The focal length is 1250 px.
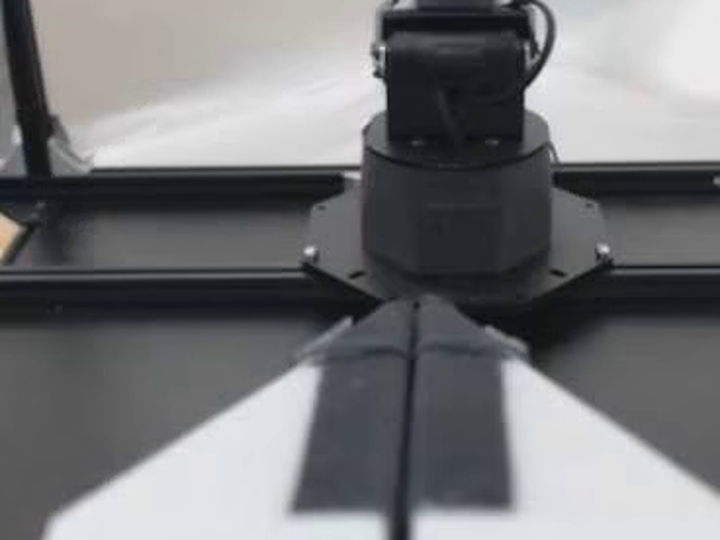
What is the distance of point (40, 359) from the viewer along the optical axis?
2.586ft

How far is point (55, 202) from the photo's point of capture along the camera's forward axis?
0.99 m

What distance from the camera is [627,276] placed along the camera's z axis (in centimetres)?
81.3

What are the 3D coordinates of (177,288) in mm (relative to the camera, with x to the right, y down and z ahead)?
(-122, 13, 838)

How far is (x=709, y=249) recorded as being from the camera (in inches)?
34.81

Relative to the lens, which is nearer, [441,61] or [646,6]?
[441,61]

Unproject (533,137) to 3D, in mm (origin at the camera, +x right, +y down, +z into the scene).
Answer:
(104, -79, 750)

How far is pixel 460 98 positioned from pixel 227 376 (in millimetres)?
217

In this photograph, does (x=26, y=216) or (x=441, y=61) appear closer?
(x=441, y=61)

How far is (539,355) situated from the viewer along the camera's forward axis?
768mm

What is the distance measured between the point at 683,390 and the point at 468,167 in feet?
0.59

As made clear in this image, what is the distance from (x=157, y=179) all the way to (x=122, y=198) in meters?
0.03

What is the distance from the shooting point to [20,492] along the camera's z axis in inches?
25.85

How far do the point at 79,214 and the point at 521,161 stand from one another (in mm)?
402

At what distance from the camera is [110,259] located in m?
0.90

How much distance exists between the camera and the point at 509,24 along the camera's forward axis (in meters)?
0.70

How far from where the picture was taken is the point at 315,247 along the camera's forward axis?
2.680 ft

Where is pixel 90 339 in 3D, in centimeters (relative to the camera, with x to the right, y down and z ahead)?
(-17.4, 4.5, 81.0)

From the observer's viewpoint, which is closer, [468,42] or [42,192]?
[468,42]

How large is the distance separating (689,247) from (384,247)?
24.9 cm

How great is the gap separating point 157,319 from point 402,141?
0.21m
